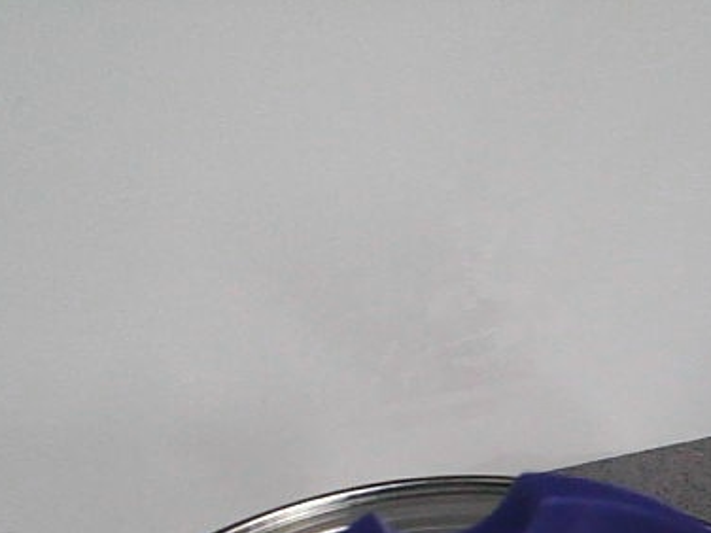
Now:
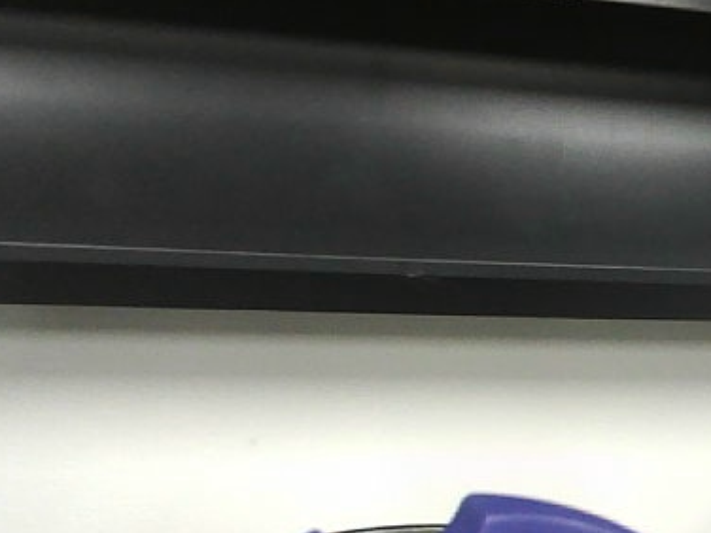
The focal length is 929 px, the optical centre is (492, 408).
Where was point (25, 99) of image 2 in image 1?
out of view
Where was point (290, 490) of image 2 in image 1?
out of view
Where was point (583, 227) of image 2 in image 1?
out of view
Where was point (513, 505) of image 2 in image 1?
moved
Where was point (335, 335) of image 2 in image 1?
out of view
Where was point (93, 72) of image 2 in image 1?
out of view
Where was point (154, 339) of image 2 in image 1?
out of view
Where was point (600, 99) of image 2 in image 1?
out of view
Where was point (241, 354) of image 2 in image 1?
out of view
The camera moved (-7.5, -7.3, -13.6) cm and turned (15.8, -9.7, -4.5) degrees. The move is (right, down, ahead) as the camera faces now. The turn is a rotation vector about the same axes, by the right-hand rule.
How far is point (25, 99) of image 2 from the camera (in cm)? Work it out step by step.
In image 1: out of view, so can't triangulate
Depth ≈ 33.4 cm
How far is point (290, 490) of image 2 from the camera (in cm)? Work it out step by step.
In image 1: out of view, so can't triangulate
Depth ≈ 43.5 cm
